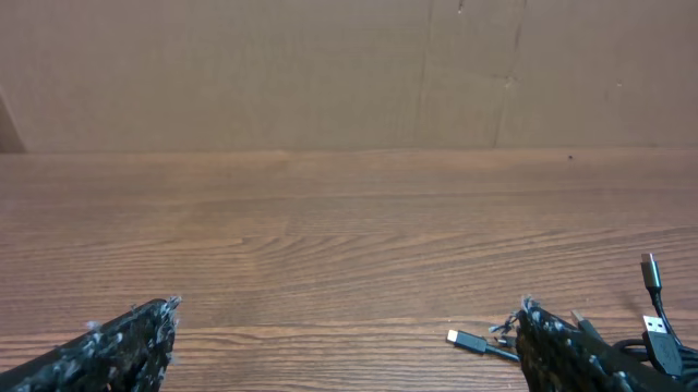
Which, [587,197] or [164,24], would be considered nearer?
[587,197]

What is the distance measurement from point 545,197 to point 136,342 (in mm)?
516

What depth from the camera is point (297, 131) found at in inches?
24.00

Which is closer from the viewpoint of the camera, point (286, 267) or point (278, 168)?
point (286, 267)

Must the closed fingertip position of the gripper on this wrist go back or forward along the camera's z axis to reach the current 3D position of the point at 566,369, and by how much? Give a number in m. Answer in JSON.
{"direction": "back", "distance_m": 0.019}

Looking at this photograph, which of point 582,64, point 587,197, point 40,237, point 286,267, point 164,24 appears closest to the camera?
point 286,267

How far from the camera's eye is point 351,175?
536 millimetres

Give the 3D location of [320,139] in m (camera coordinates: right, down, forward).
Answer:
(-0.053, -0.099, 0.619)

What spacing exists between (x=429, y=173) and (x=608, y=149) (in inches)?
14.05

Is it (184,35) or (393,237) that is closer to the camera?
(393,237)

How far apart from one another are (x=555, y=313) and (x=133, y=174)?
1.886 ft

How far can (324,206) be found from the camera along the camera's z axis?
0.461 meters

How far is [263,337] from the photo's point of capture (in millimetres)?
288

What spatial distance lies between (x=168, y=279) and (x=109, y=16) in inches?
16.52

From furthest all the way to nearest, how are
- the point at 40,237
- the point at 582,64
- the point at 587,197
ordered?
the point at 582,64
the point at 587,197
the point at 40,237

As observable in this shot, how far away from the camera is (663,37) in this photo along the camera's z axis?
564 mm

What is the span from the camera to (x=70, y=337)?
285 mm

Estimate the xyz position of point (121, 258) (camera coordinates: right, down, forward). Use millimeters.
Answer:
(-240, 65, 369)

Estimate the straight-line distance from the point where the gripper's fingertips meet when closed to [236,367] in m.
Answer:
0.211

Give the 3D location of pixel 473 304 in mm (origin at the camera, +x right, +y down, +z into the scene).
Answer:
(112, 98, 319)

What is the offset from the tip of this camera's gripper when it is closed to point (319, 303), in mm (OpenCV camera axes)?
(-27, 63, 224)

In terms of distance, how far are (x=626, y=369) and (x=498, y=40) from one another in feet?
1.947

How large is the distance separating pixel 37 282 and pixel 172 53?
0.365 m

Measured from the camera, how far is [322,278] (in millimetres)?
347

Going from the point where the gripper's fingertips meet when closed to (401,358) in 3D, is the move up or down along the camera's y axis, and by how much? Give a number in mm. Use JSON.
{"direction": "down", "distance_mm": 91}

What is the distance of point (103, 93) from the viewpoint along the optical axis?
1.845 ft

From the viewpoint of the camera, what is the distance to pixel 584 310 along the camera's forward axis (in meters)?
0.313
